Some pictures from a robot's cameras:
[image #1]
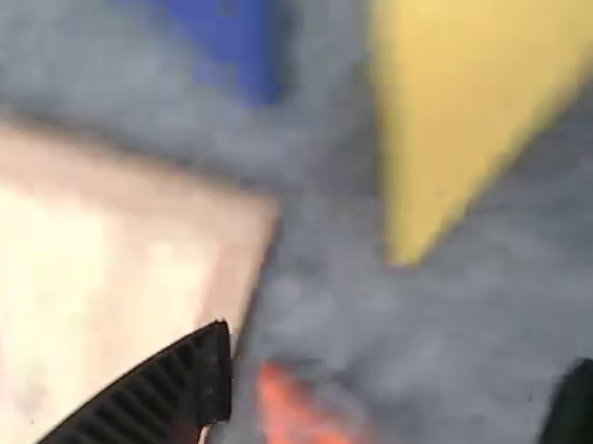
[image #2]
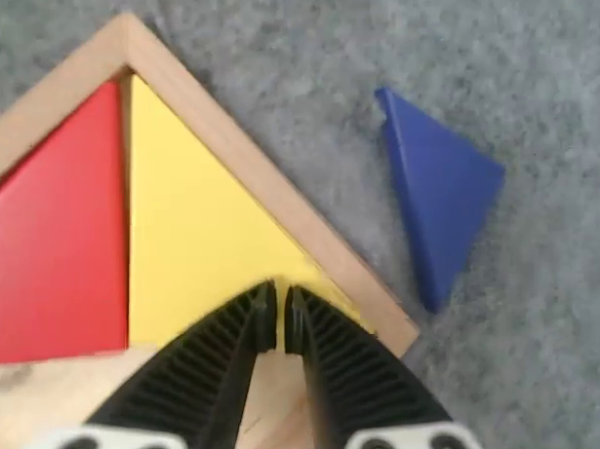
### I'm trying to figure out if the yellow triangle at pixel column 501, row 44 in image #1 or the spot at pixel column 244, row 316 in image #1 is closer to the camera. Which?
The yellow triangle at pixel column 501, row 44 in image #1.

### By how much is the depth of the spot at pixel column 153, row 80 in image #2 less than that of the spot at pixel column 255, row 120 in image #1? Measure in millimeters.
29 mm.

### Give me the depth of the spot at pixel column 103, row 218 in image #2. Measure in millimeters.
114 mm.

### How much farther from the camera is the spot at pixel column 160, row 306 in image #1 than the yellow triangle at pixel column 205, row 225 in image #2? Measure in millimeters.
36 mm.

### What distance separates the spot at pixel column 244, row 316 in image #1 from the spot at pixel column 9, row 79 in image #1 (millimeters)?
76 mm.

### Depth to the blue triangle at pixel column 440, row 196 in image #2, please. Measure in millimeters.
130 mm.

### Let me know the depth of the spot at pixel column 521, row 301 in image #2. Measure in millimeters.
149 mm.

